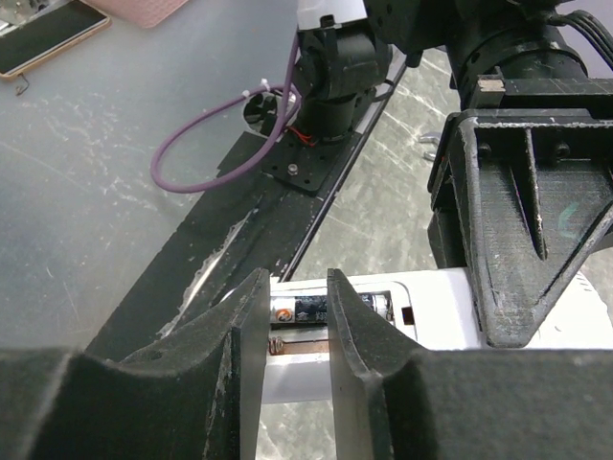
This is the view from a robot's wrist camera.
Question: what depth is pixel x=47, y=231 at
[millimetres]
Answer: 412 mm

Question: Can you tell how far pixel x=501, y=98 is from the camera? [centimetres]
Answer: 15.6 cm

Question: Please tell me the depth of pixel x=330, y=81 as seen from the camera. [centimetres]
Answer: 38.6 cm

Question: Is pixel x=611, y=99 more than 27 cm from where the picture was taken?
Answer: No

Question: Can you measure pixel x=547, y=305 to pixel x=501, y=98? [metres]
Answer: 0.078 m

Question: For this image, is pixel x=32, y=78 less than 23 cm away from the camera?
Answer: No

